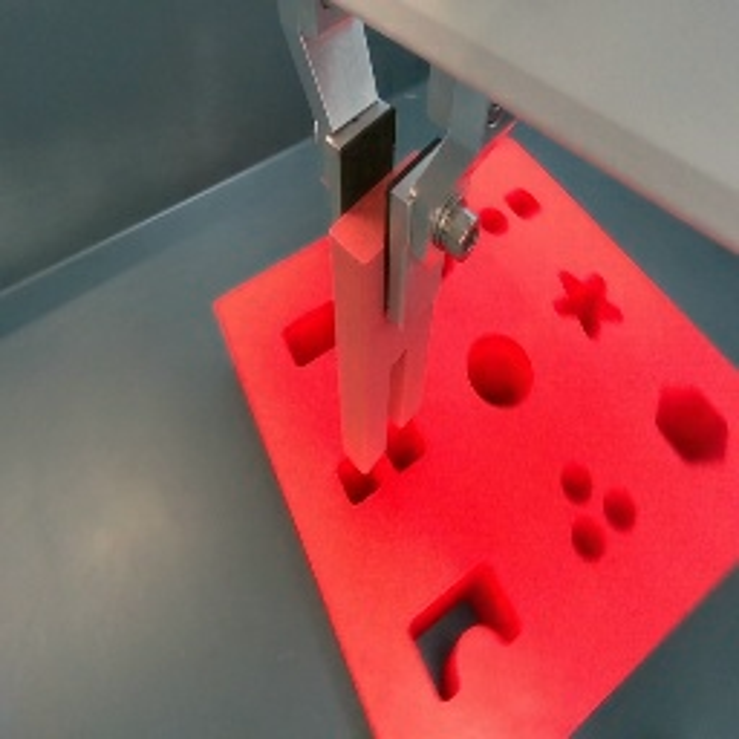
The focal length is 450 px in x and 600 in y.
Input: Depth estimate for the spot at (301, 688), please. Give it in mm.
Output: Around 220 millimeters.
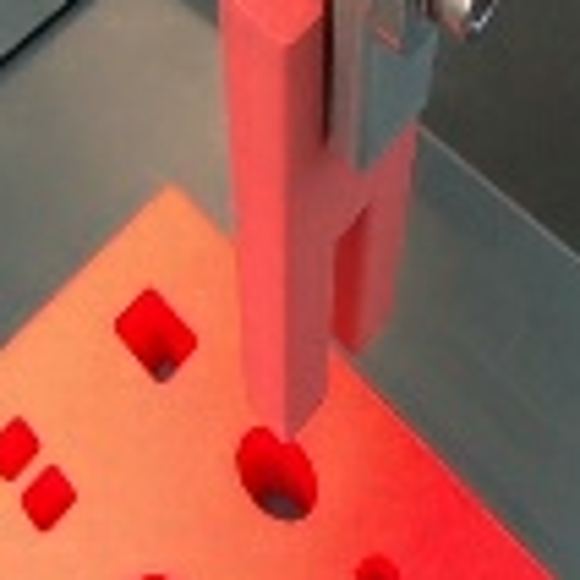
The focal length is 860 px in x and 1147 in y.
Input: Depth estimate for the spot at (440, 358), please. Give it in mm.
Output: Around 425 millimeters.
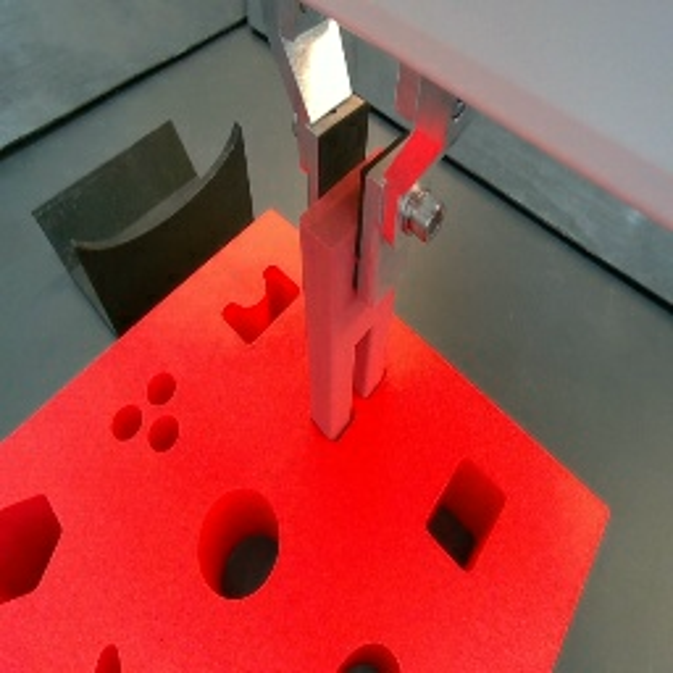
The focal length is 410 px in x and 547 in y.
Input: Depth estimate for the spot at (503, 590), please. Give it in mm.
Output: Around 169 millimeters.
